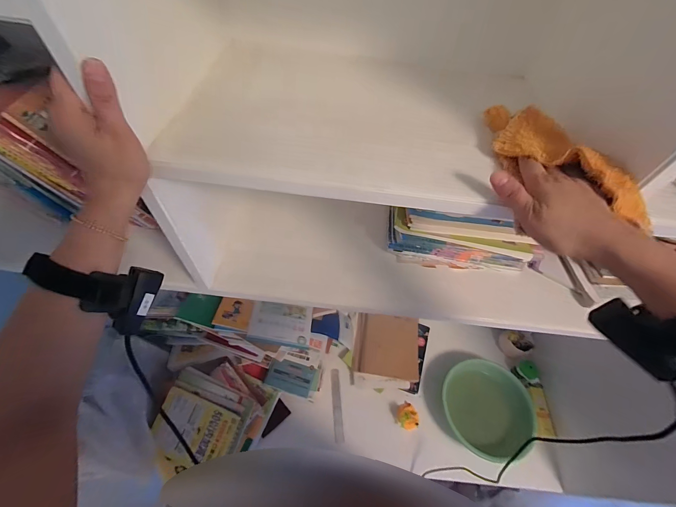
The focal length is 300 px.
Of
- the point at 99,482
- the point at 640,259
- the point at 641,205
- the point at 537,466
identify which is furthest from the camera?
the point at 537,466

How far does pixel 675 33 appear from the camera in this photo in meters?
0.270

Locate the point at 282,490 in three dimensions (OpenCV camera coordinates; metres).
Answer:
(-0.160, 0.679, 0.861)

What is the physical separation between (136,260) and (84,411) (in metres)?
0.444

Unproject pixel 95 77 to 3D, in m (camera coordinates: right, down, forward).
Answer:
(-0.182, -0.132, 0.226)

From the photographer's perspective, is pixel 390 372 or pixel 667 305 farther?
pixel 390 372

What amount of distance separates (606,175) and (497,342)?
3.186 ft

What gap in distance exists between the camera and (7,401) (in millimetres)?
233

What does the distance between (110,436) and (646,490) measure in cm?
132.0

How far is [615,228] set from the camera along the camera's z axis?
24.0 cm

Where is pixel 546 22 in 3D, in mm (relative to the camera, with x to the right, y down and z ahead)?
(240, -266, 346)

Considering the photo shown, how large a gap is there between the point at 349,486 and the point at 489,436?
444mm

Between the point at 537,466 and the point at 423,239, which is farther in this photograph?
the point at 537,466

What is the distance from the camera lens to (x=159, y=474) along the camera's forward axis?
31.42 inches

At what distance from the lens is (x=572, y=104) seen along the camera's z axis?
350mm

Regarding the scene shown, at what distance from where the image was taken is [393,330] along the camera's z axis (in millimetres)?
1075

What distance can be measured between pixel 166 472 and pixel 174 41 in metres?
0.993

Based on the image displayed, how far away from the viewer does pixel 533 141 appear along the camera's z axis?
317 millimetres

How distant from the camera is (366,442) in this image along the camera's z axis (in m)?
0.940

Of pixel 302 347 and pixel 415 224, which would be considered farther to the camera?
pixel 302 347

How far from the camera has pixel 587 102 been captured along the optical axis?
13.27 inches

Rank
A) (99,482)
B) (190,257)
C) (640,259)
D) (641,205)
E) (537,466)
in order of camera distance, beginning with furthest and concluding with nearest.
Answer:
(537,466) > (99,482) > (190,257) > (641,205) > (640,259)

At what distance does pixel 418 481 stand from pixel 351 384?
318 millimetres
